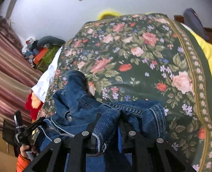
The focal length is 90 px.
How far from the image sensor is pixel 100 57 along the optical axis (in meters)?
0.275

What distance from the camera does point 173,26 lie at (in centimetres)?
21.0

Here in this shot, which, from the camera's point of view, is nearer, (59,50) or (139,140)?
(139,140)

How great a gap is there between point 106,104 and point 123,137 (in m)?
0.092

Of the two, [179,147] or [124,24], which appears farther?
[124,24]

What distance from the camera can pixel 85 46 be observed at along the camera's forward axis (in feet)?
1.440

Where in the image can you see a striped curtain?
(5,65)

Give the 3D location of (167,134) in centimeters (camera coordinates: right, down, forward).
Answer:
(9.5, 7.4, 10.5)

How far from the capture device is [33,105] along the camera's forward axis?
1.656 ft

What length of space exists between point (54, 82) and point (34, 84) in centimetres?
144.6

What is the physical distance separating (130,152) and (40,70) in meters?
1.884

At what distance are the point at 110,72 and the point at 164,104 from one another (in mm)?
131

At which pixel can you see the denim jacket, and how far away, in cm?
(78, 98), 19.1 cm

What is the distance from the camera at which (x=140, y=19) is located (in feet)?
0.996

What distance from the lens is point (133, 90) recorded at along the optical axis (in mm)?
169

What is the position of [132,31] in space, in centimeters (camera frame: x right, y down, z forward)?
(9.7, -20.6, 29.3)

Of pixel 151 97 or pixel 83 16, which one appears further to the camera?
pixel 83 16

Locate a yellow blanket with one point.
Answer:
(210, 62)

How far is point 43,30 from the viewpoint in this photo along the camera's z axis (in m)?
1.111

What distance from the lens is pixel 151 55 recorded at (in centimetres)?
20.2
